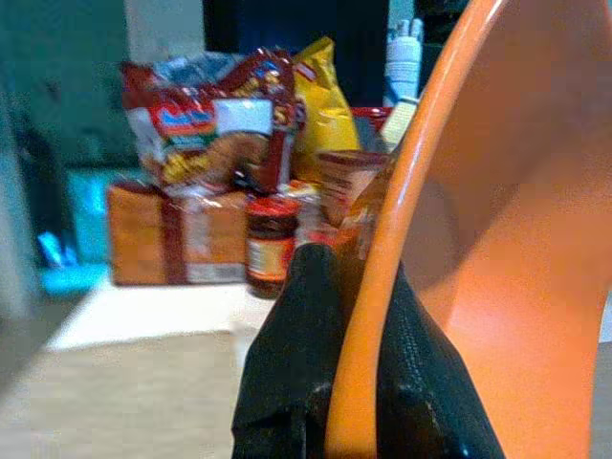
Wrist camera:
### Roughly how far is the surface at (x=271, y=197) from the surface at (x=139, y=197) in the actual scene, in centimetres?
14.7 centimetres

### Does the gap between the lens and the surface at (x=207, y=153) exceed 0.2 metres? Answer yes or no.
Yes

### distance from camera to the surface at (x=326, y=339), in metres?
0.061 metres

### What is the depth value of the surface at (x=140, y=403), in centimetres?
26.8 centimetres

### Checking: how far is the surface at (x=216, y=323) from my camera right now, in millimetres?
384 millimetres

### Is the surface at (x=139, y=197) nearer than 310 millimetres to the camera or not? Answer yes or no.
No

